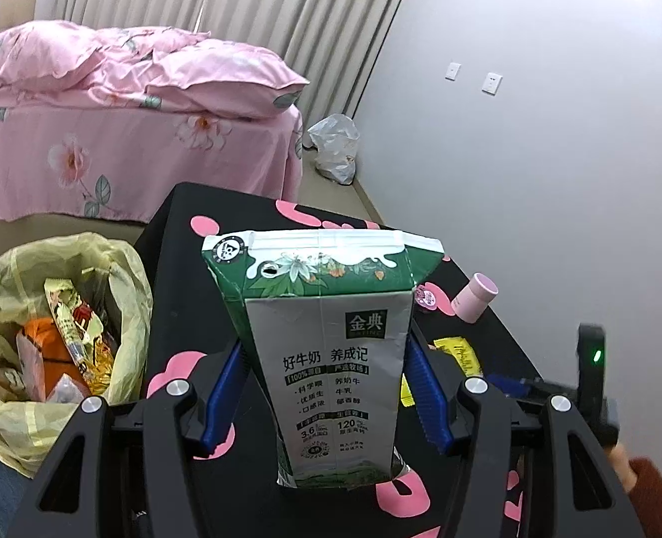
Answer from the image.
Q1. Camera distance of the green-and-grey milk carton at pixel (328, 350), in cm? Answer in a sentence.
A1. I'd estimate 9.9 cm.

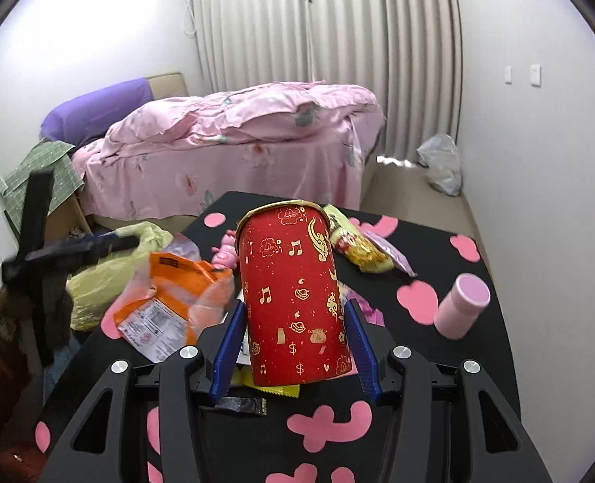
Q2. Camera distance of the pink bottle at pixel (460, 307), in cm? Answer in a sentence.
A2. I'd estimate 21.8 cm.

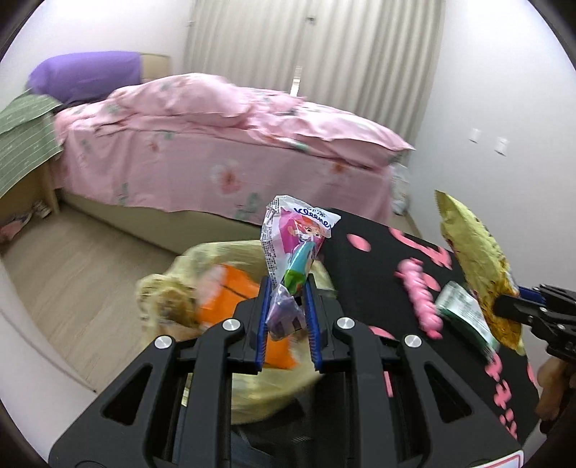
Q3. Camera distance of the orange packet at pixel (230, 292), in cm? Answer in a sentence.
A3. I'd estimate 23.4 cm.

